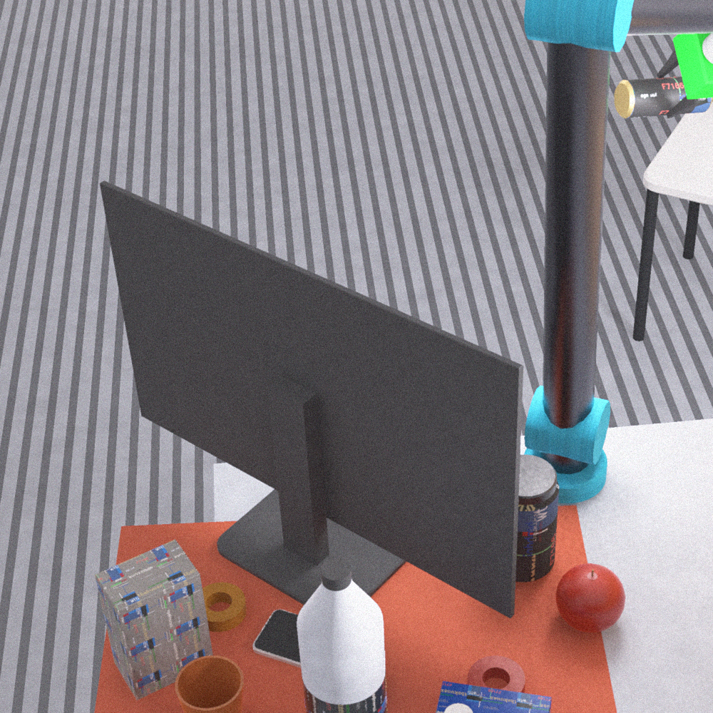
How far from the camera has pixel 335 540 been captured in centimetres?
188.9

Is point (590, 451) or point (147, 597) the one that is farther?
point (590, 451)

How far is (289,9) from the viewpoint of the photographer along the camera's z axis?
5076mm

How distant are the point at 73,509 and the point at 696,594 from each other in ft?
5.707

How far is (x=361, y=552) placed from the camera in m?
1.871

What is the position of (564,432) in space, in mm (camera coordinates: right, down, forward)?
(267, 97, 1879)

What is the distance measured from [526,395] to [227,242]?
1.868 metres

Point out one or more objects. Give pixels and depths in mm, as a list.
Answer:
- monitor [322, 411]: 1715 mm
- bottle [341, 646]: 1457 mm

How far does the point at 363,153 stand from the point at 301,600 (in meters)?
2.654

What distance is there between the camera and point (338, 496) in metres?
1.789

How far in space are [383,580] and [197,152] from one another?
107.15 inches

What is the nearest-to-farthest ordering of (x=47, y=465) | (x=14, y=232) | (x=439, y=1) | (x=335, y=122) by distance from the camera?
(x=47, y=465) → (x=14, y=232) → (x=335, y=122) → (x=439, y=1)

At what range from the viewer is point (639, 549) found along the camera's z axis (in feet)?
6.132

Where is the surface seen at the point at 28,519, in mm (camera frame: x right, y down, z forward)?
(-713, 354, 3183)

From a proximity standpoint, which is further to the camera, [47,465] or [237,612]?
[47,465]

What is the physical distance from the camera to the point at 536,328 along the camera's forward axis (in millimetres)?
3628

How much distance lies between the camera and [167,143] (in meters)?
4.403

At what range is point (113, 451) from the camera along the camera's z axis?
3342mm
